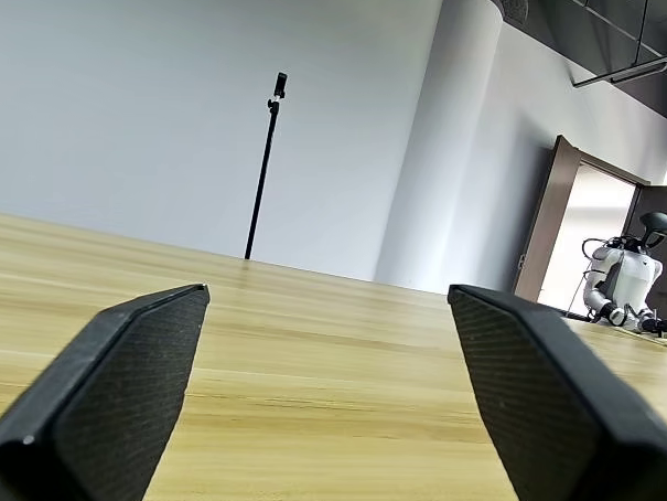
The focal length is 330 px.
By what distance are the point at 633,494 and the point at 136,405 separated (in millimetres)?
87

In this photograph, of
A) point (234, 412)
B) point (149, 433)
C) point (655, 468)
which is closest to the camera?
point (655, 468)

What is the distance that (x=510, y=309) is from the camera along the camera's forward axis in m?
0.071

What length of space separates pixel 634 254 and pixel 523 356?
5.362 feet

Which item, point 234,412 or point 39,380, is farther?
point 234,412

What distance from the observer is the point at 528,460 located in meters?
0.064

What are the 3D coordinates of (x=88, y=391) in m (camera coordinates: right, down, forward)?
(-0.041, 0.024, 0.055)

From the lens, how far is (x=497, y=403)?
0.074 m

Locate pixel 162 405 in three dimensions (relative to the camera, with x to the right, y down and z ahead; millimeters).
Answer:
(-39, 36, 75)

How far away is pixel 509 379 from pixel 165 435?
79 millimetres

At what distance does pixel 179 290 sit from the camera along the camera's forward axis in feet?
0.283

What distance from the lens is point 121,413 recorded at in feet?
0.205

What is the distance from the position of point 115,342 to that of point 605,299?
1.641 meters

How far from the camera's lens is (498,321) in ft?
0.242

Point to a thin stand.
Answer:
[265, 163]

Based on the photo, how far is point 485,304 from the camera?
3.13 inches

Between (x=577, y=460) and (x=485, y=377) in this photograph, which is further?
(x=485, y=377)

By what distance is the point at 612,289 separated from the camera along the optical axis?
127.3 cm
